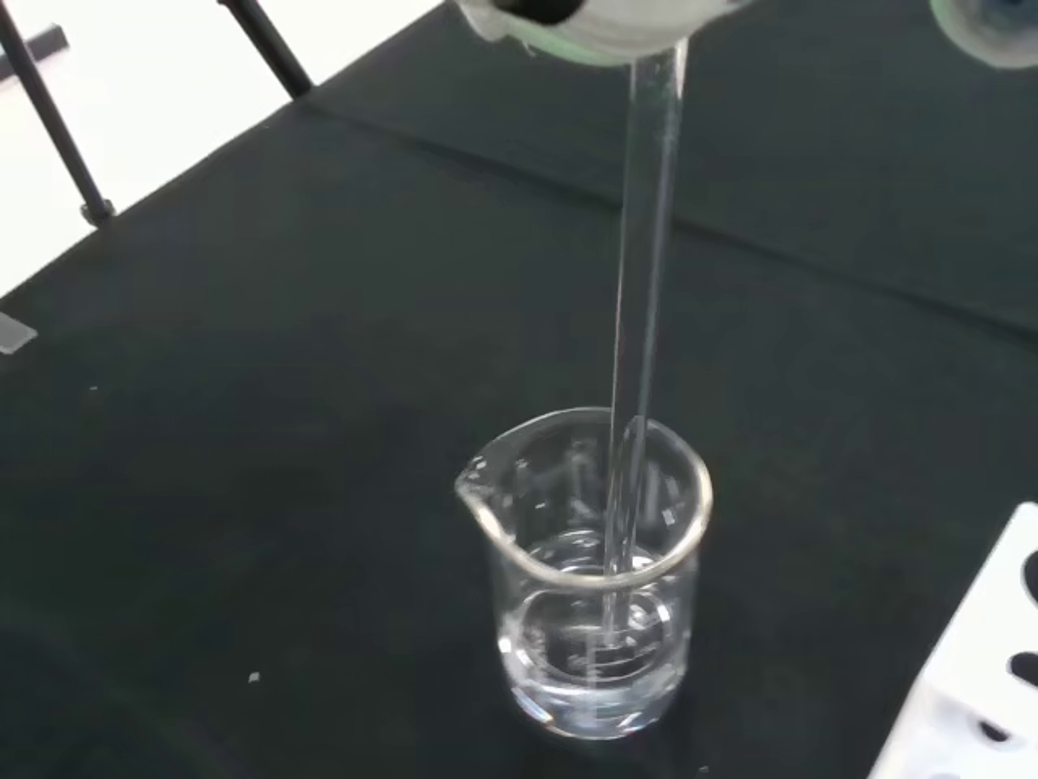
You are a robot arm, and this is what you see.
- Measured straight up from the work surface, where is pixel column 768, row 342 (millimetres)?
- Measured up from the work surface, pixel column 768, row 342 is at 0 mm.
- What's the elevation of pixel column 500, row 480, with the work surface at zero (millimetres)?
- Pixel column 500, row 480 is 88 mm above the work surface.
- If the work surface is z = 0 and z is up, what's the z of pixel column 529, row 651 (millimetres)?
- Pixel column 529, row 651 is 47 mm above the work surface.
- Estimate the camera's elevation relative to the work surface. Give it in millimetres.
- The lens's height over the work surface is 322 mm.
